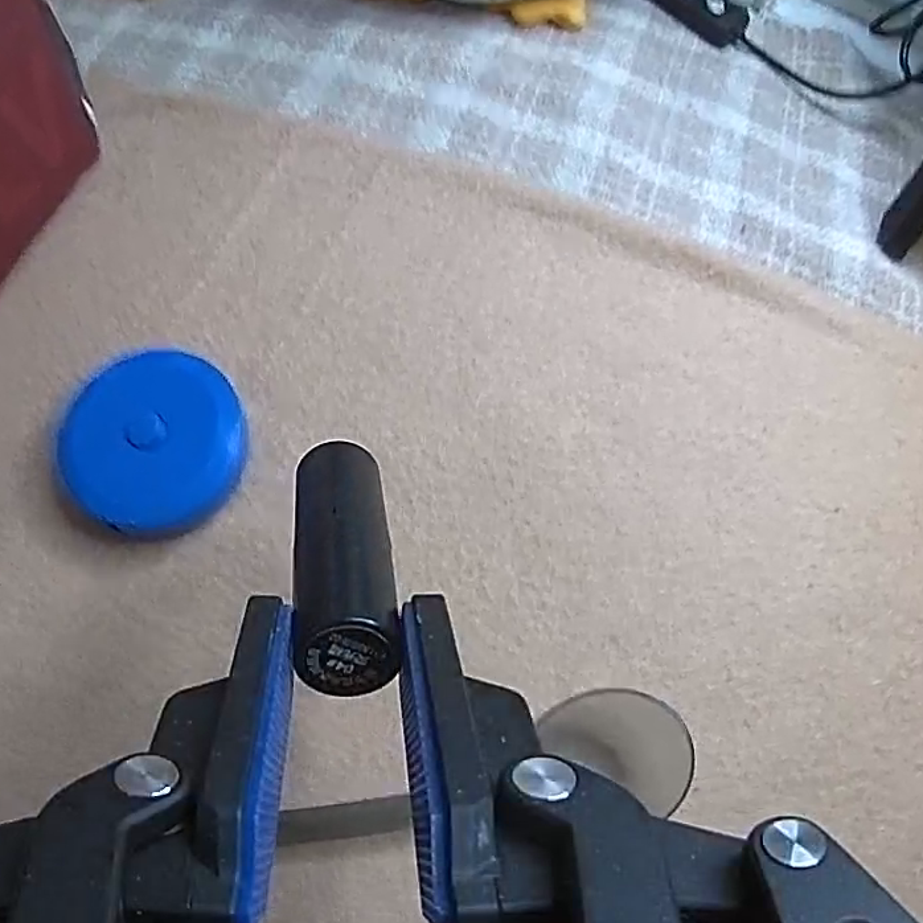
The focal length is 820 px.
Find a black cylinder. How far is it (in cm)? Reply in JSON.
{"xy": [351, 651], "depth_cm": 11.7}
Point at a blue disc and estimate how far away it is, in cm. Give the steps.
Pixel: (152, 442)
Edge pixels: (114, 529), (194, 356)
Apparent size = √((194 - 114)² + (529 - 356)²) = 191 px
True size ≈ 4.9 cm
Depth = focal length · true size / apparent size = 820 · 4.9 / 191 = 21.0 cm
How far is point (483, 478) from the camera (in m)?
0.20
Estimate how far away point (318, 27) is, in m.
0.29
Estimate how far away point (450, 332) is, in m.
0.22
